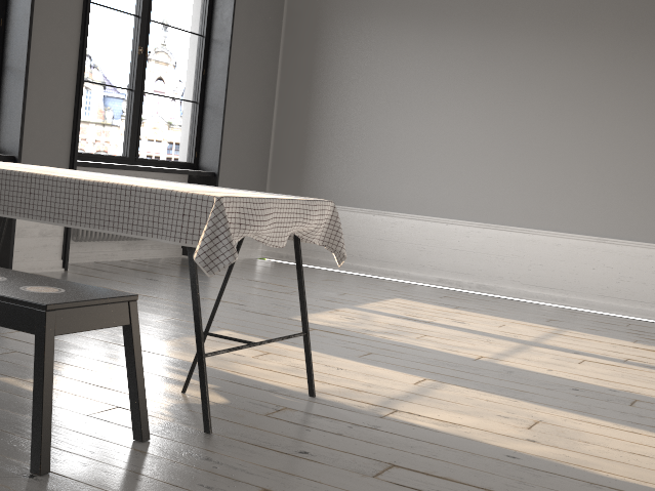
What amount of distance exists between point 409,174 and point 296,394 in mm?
4724

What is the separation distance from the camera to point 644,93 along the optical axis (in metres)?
7.18

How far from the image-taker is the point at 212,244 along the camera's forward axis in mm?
2885

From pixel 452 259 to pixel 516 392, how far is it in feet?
12.8

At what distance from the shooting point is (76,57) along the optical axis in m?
6.37

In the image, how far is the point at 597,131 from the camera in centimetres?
736

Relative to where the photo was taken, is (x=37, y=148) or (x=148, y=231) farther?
(x=37, y=148)

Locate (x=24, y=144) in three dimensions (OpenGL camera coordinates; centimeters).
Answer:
(-204, 68, -605)

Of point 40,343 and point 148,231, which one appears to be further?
point 148,231

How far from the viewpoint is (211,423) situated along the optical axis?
3.12m

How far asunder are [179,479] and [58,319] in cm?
56

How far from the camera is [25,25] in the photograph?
5919 millimetres

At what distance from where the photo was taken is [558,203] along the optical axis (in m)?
7.52

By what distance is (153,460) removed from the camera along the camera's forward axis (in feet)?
8.79

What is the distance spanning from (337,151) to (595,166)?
235 cm

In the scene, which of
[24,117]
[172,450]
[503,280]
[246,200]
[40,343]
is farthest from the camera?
[503,280]

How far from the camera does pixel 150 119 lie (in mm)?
54494

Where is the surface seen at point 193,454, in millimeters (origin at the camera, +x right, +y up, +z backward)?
(-409, -636, -2774)

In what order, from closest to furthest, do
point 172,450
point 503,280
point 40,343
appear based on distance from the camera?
point 40,343, point 172,450, point 503,280

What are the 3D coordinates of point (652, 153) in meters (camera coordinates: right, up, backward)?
(2.56, 0.73, -7.16)

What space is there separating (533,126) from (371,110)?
59.5 inches

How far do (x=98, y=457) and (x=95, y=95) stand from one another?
49.9 metres

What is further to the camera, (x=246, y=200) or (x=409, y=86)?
(x=409, y=86)
